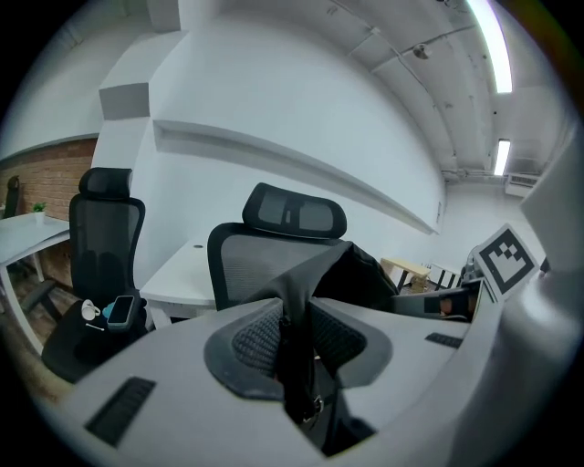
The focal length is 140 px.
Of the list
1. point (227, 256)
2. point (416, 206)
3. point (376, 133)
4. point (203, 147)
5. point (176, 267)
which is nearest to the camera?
point (227, 256)

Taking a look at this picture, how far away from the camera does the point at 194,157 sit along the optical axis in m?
0.66

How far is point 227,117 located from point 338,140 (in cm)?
76.9

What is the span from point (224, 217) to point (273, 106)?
0.77 meters

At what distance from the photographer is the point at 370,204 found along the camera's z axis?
1.33m

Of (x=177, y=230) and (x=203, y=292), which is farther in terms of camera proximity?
(x=177, y=230)

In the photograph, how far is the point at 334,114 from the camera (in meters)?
0.85

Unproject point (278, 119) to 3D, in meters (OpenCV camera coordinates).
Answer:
(-0.084, -0.685, 0.704)

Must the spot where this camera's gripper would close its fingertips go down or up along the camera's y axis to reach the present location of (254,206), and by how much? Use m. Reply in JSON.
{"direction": "up", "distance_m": 0.125}

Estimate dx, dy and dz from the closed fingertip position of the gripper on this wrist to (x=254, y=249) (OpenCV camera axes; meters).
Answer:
(-0.122, -0.001, 0.287)

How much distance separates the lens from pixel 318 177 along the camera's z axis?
101.2 cm

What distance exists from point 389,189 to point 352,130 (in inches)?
29.09

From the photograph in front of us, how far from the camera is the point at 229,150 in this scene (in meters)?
0.73

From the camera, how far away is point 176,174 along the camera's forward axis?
0.64 m

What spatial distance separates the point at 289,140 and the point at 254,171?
301 millimetres

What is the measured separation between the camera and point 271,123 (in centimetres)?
69.3

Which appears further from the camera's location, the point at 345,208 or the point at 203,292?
the point at 345,208

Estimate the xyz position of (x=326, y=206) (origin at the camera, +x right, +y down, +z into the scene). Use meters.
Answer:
(0.123, -0.092, 0.490)

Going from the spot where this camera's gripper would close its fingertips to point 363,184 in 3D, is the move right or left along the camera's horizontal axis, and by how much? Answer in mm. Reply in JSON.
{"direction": "right", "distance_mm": 636}

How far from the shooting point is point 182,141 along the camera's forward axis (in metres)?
0.60

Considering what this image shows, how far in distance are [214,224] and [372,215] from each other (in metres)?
1.50

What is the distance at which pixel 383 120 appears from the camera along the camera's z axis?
1.09 meters

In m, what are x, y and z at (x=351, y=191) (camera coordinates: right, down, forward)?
(0.543, -0.374, 1.180)

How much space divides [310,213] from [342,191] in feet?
2.69

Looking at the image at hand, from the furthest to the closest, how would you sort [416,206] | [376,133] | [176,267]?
[416,206]
[376,133]
[176,267]

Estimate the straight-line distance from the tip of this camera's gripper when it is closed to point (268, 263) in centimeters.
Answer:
31.7
